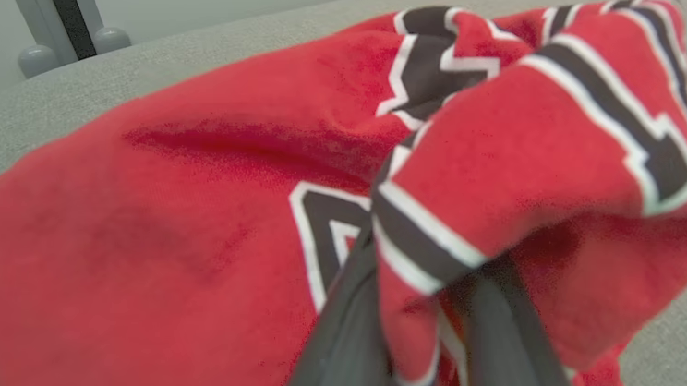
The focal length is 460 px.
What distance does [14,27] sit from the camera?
0.556m

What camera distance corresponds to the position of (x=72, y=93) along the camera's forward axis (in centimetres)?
32.7

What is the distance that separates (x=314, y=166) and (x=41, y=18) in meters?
0.613

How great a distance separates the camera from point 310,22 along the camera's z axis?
386 millimetres

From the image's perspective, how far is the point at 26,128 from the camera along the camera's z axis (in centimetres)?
30.7

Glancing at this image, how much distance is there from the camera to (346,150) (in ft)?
0.304

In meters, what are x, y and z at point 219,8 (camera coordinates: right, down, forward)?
(-0.177, -0.264, 0.667)

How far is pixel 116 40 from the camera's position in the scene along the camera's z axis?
619 millimetres

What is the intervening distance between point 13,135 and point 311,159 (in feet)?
0.937

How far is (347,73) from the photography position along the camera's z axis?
0.099 m

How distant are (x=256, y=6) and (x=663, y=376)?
0.680 metres

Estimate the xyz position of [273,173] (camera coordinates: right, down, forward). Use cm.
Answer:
(-1.4, -0.4, 9.6)

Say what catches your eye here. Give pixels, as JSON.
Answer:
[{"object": "lettered red garment", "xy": [149, 262]}]

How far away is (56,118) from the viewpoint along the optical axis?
12.13 inches
